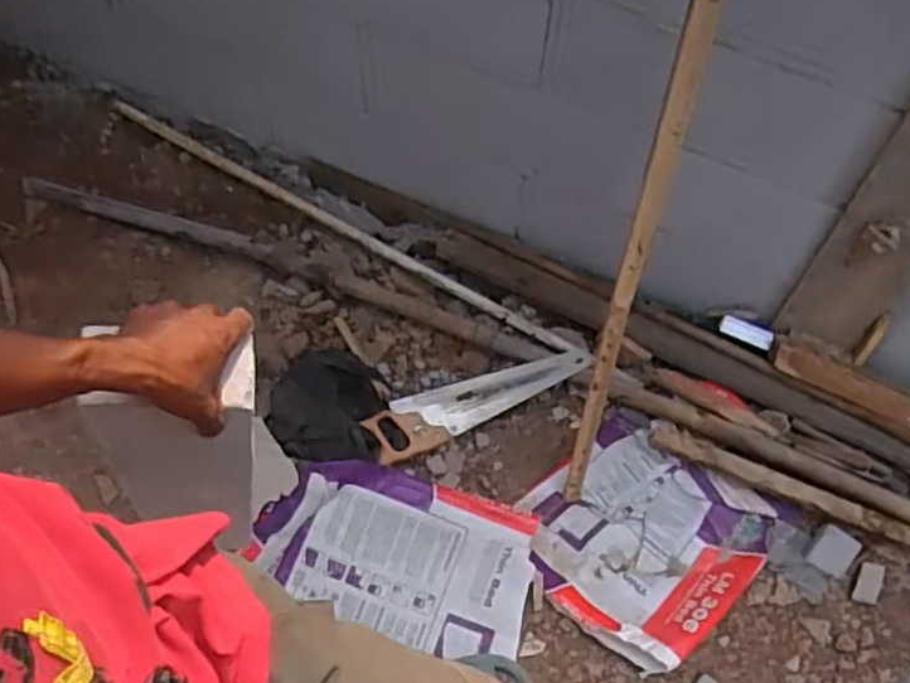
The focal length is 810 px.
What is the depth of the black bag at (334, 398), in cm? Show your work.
Endpoints: (266, 404), (388, 403)
Physical span: about 24.0 cm
Apparent span = sqrt((388 - 266)^2 + (404 - 403)^2) = 122 px
Depth = focal length * physical span / apparent span = 810 * 24.0 / 122 = 159.3 cm
